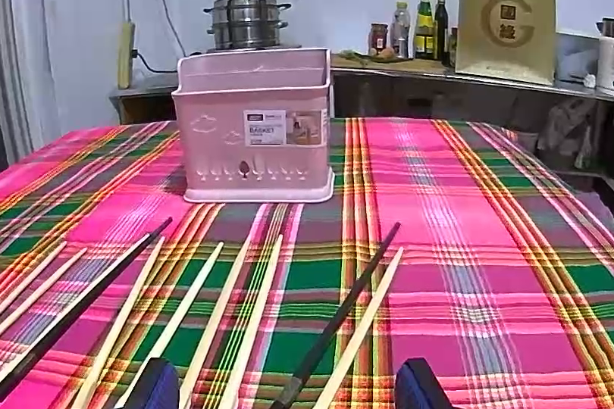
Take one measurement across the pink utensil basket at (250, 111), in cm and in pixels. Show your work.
Real size: about 13.9 cm
Edges: (180, 128), (328, 124)
Size in pixels = sqrt((328 - 180)^2 + (128 - 124)^2) = 148 px
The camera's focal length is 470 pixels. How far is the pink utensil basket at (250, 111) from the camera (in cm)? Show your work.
Distance from the camera = focal length * real size / size in pixels = 470 * 13.9 / 148 = 44.1 cm
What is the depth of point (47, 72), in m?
1.196
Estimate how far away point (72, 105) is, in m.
1.307
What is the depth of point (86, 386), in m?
0.228
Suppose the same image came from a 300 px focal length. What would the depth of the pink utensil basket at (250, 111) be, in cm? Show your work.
Distance from the camera = focal length * real size / size in pixels = 300 * 13.9 / 148 = 28.2 cm
